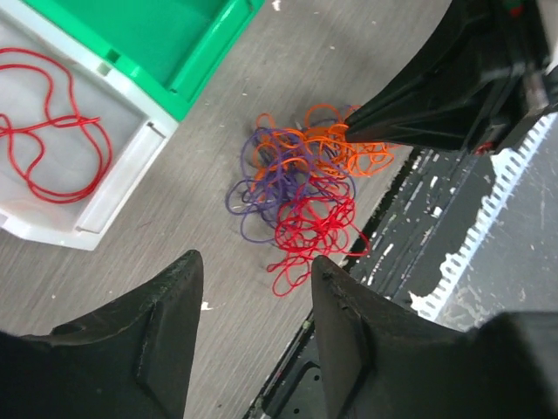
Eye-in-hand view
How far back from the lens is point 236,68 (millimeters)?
328 millimeters
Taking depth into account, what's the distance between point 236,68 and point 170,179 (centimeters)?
11.3 centimeters
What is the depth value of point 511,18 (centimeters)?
18.4 centimeters
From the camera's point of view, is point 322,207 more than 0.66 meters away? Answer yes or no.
no
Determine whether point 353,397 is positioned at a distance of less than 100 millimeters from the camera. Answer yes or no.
yes
